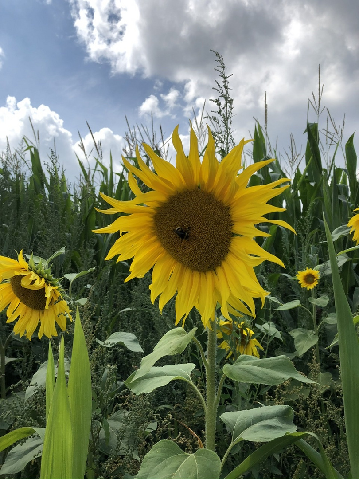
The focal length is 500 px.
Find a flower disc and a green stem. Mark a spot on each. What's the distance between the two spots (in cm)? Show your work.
Flower disc: at (195, 229), depth ~ 62.5 cm
Green stem: at (211, 388), depth ~ 60.2 cm
Gap in the image plane ~ 19.2 cm
Depth gap = 62.5 - 60.2 = 2.3 cm
Distance = sqrt(gap in the image plane**2 + depth gap**2) = sqrt(19.2**2 + 2.3**2) = 19.3 cm
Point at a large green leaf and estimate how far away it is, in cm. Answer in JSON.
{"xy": [263, 371], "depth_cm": 56.0}
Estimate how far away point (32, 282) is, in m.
0.82
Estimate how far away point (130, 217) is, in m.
0.66
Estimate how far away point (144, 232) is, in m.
0.68
